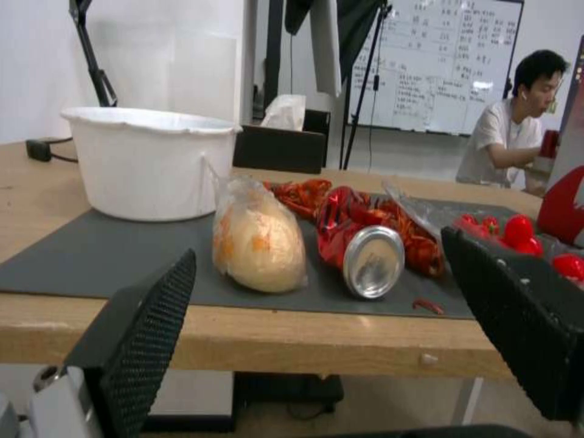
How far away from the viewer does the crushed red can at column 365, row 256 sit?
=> 0.24 m.
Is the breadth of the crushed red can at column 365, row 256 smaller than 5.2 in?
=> Yes.
